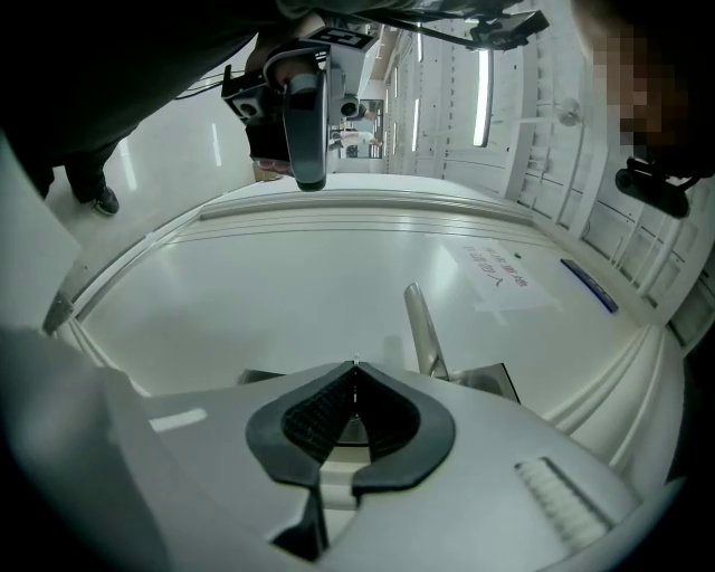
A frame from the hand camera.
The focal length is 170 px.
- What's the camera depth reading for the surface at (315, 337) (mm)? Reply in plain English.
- The depth is 217 mm.
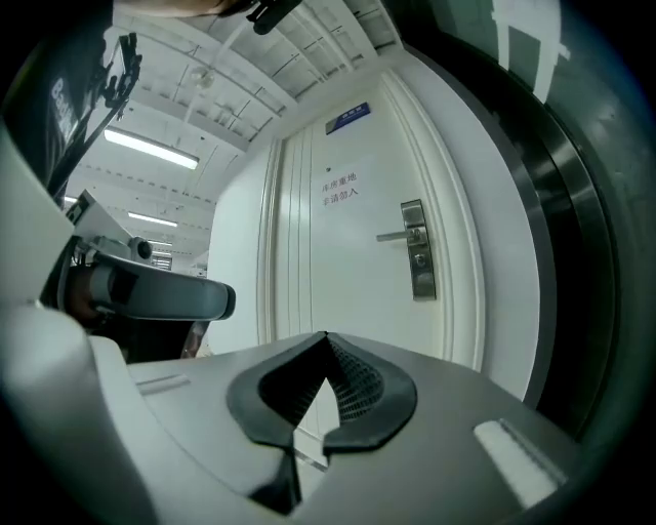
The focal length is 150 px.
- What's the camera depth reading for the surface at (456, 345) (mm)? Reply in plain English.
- The depth is 320 mm.
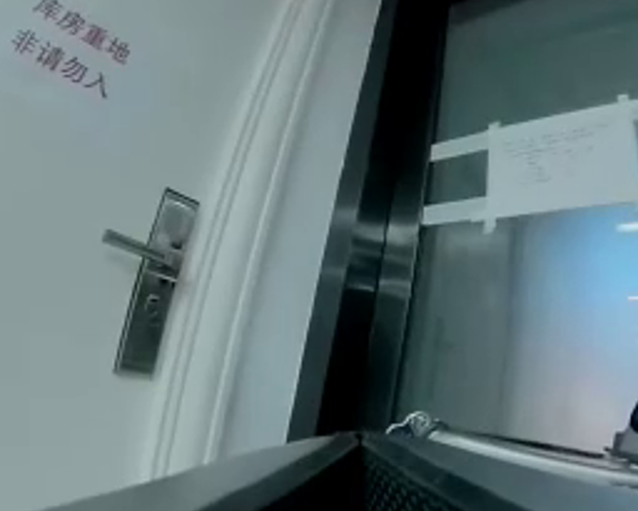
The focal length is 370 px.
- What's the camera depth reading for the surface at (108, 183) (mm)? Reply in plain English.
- The depth is 599 mm.
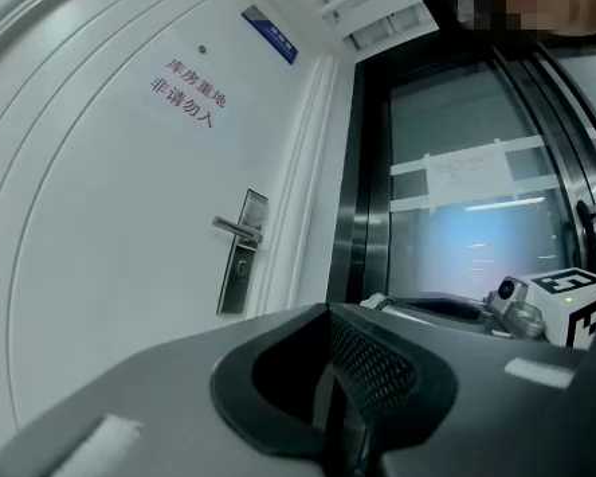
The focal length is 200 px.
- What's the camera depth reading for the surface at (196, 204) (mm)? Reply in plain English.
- The depth is 454 mm.
